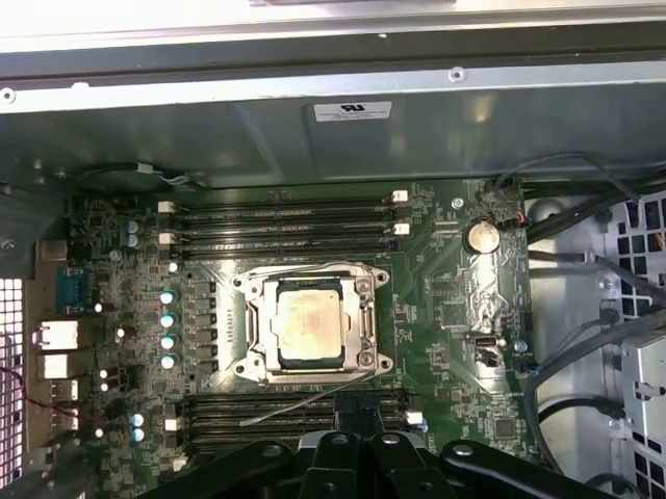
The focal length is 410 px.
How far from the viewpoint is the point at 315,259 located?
0.271 meters

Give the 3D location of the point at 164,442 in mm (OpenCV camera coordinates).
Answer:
(-101, 115, 249)

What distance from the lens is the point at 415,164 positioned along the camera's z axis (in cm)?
24.6

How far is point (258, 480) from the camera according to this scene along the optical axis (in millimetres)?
100

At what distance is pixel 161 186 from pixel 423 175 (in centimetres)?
16.9

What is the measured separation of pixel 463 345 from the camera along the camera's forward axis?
266 millimetres

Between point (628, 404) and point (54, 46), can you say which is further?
point (628, 404)

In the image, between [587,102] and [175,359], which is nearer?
[587,102]

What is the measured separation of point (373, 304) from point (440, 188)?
0.290 ft

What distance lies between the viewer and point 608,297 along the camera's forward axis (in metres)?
0.278

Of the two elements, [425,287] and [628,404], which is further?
[425,287]

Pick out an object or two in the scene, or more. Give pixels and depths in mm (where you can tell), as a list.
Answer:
- thin lever wire [313,396]
- green board [458,313]: 267 mm
- cpu cover [313,282]: 267 mm

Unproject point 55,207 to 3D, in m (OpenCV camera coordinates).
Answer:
(-0.153, -0.026, 0.228)

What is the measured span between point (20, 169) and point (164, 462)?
193 mm

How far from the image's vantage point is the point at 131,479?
0.265 meters

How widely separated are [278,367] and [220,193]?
0.394 feet

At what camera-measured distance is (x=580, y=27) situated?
12.3 centimetres

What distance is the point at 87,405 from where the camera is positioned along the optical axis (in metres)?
0.262
